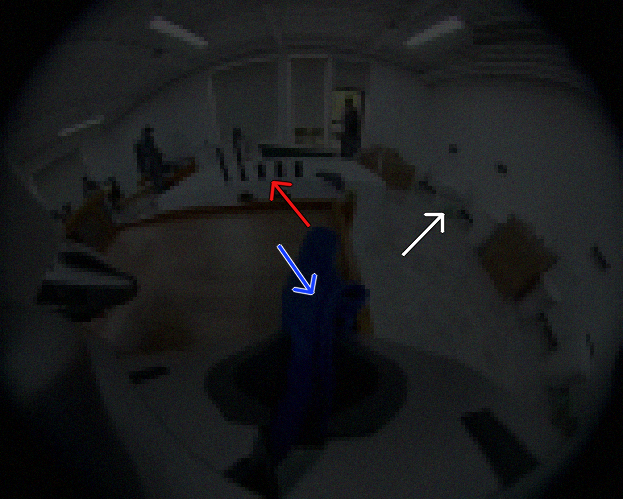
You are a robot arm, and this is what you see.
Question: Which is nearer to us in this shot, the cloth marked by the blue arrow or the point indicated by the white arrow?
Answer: Weighing the cloth marked by the blue arrow against the point indicated by the white arrow for camera distance, the nearer is the cloth marked by the blue arrow.

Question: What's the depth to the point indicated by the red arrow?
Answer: Measured from the camera, the point indicated by the red arrow is 70.7 centimeters away.

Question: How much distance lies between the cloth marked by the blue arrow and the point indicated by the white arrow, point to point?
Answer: Between the cloth marked by the blue arrow and the point indicated by the white arrow, the distance is 270.9 centimeters.

